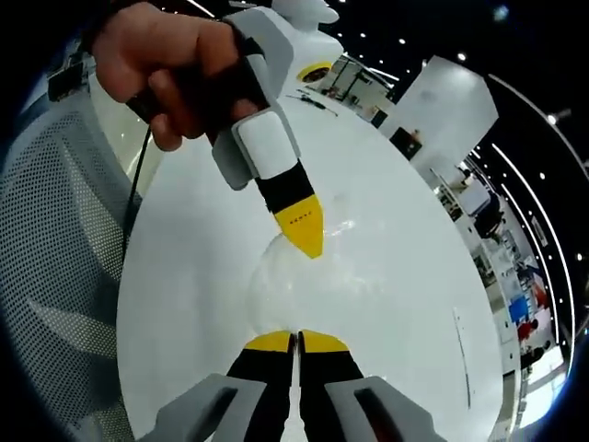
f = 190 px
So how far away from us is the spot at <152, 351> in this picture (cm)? It's roughly 10.6 centimetres from the lens.
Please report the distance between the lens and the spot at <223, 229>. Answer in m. Looks like 0.210 metres.
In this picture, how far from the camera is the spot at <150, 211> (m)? Approximately 0.177 metres.
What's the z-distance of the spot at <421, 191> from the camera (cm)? Looks like 74.7 centimetres.
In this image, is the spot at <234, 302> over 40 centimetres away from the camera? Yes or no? no
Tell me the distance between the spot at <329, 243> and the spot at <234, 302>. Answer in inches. Roughly 6.2 inches.
